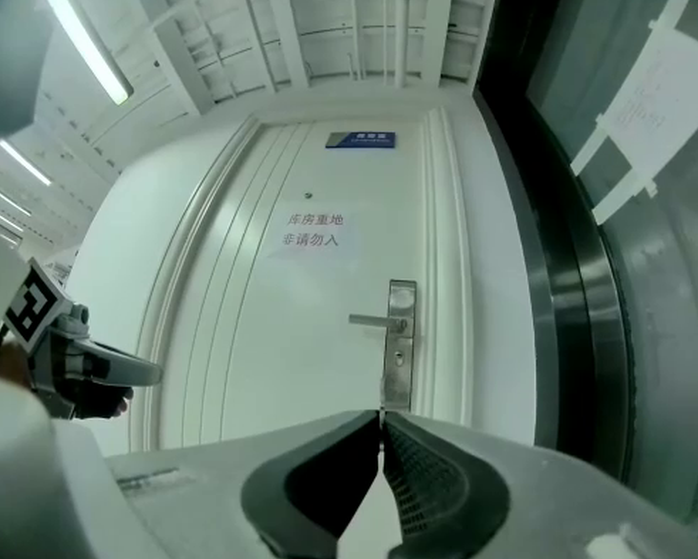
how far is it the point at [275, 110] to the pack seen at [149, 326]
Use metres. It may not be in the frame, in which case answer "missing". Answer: missing
Where in the image can you see the blue plate? It may not be in the frame, in which case answer "missing". Answer: [360, 140]
